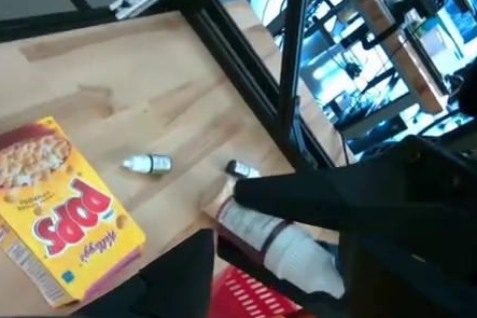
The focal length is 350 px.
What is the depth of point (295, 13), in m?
0.414
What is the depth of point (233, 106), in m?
0.487
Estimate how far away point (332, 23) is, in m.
2.733
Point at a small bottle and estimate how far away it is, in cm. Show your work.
Location: (146, 163)
Opposite edges: (123, 164), (171, 164)
Apparent size = 171 - 123 = 48 px
True size ≈ 4.7 cm
Depth = focal length * true size / apparent size = 350 * 4.7 / 48 = 34.3 cm
